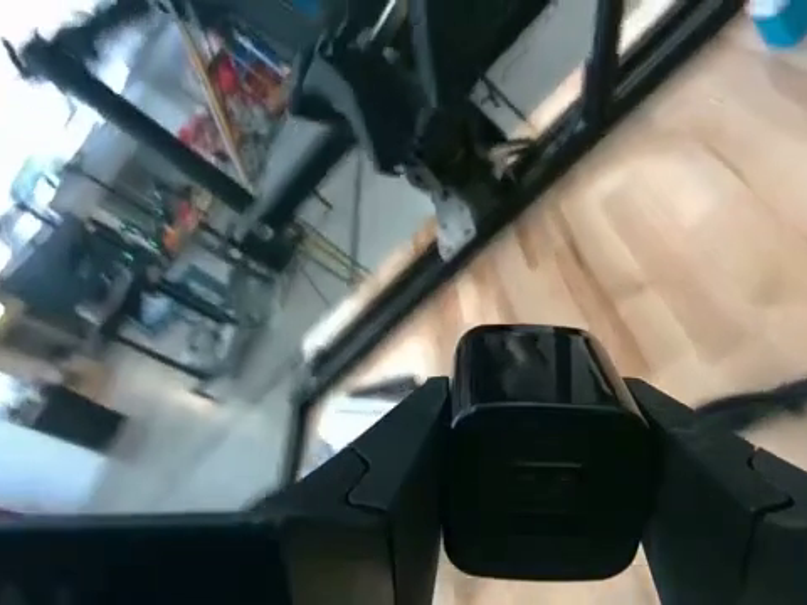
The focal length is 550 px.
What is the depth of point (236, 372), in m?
3.425
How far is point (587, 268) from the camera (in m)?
0.453
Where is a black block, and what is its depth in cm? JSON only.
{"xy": [527, 454], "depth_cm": 8.0}
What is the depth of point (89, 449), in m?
3.972
